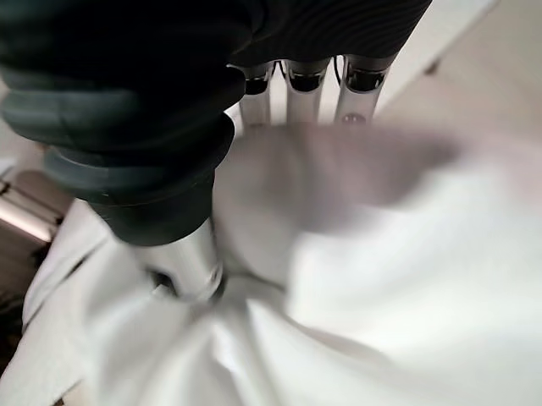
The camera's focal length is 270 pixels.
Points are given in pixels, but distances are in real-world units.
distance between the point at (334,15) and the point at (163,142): 5 cm
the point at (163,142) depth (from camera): 7 cm
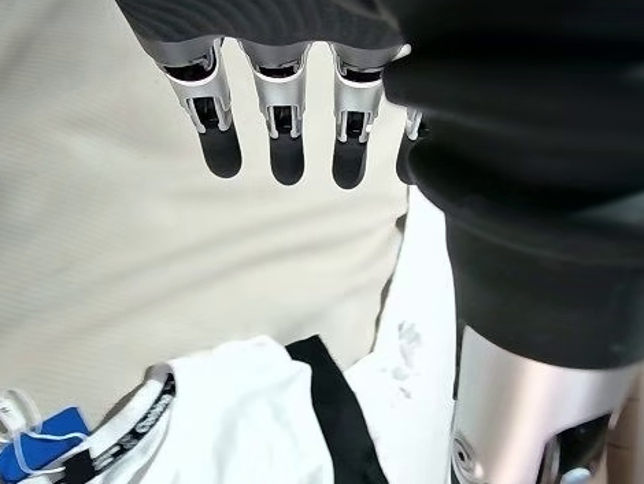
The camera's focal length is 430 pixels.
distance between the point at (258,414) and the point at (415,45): 36 cm
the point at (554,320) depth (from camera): 7 cm
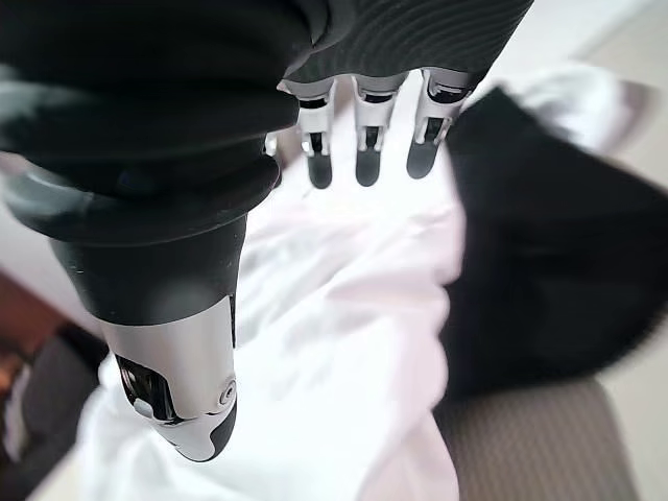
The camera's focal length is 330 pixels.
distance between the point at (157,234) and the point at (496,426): 16 cm
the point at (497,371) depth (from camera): 17 cm
